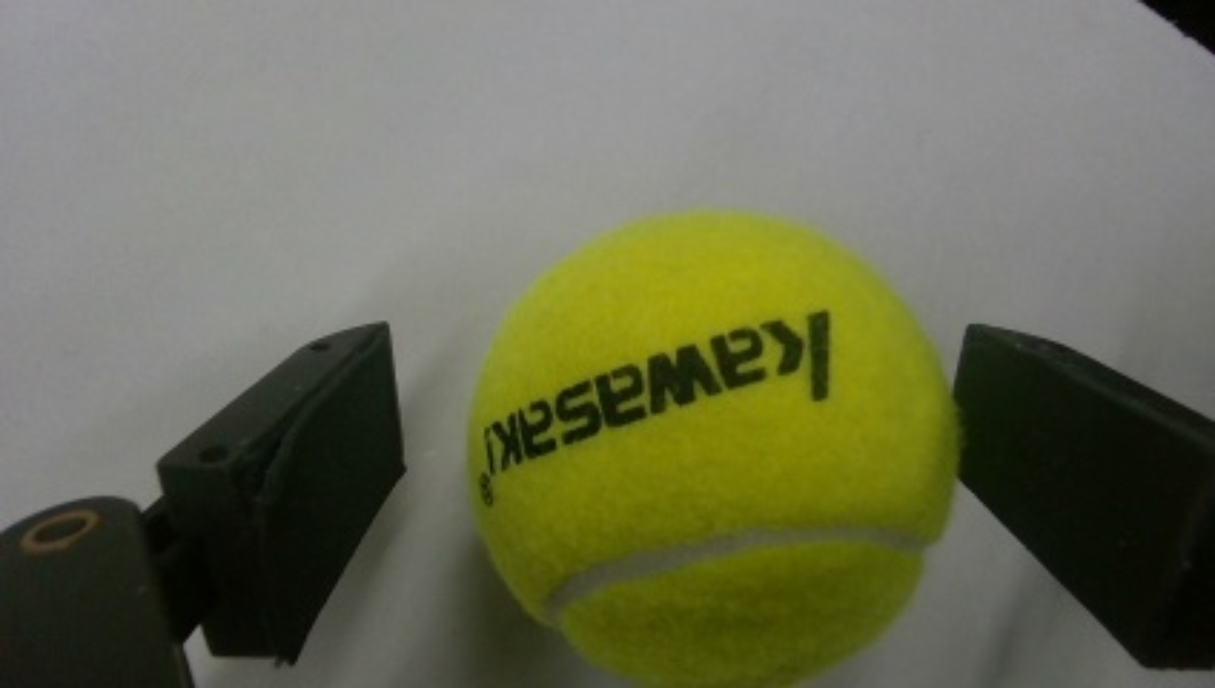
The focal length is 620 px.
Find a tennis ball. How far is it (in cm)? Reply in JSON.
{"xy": [717, 442], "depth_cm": 5.3}
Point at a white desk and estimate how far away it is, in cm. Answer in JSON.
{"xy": [290, 147], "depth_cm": 12.2}
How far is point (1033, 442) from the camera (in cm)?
8.2
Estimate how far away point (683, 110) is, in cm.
15.0
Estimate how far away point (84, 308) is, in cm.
10.5
